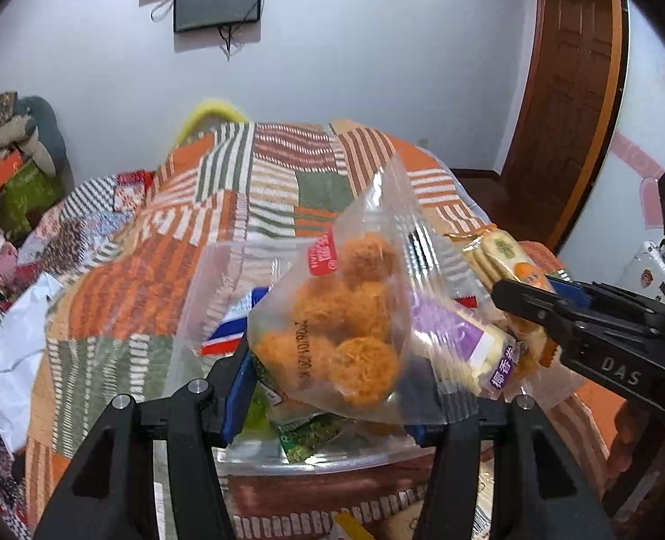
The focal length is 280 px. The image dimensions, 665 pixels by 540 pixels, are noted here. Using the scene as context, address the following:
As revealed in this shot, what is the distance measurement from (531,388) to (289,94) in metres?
1.450

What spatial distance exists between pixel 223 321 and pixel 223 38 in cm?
134.7

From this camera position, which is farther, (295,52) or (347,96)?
(347,96)

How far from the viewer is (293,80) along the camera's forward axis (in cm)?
112.1

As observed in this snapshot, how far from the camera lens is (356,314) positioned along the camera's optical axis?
88mm

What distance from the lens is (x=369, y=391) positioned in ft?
0.261

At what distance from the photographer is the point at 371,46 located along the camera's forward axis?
3.527 feet

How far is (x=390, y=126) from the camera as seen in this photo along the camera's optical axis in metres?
1.472

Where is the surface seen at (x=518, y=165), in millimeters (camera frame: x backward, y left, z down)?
(-1668, -1457, -796)

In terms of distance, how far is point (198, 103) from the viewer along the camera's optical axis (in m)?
1.036

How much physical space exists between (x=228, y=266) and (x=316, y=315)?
13.0cm

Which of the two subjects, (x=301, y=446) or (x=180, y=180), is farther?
(x=180, y=180)

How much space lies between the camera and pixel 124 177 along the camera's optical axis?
63.6cm

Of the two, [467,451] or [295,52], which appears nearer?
[467,451]

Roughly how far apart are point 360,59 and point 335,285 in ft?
4.951

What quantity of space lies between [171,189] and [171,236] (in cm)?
17.6

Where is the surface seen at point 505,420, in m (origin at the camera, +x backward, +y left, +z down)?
(-0.063, -0.053, 0.046)

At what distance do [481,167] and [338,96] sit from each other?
4.543ft

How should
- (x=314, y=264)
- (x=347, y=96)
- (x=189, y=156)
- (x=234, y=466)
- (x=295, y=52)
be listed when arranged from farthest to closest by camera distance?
(x=347, y=96) → (x=295, y=52) → (x=189, y=156) → (x=234, y=466) → (x=314, y=264)

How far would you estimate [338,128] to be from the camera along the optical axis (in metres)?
0.649

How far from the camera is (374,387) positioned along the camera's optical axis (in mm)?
80

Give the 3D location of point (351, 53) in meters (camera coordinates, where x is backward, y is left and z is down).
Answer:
(-1.083, -0.106, -1.106)

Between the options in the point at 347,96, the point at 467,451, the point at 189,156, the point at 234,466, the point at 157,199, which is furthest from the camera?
the point at 347,96
